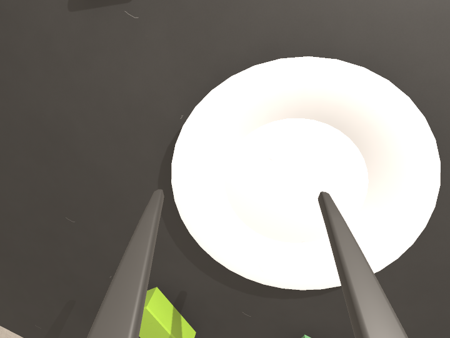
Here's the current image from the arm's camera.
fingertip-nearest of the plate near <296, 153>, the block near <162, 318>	plate
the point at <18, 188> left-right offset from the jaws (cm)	left 22
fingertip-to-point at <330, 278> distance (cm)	16
